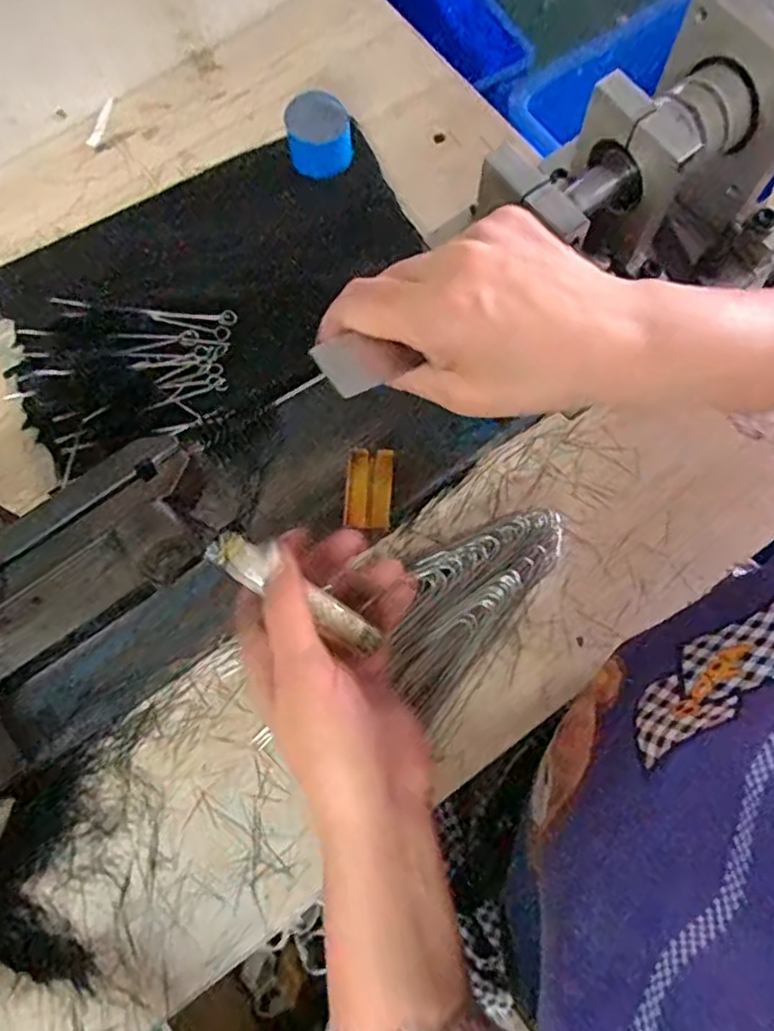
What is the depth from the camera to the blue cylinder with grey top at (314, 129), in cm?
51.7
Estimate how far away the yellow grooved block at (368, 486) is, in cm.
41.5
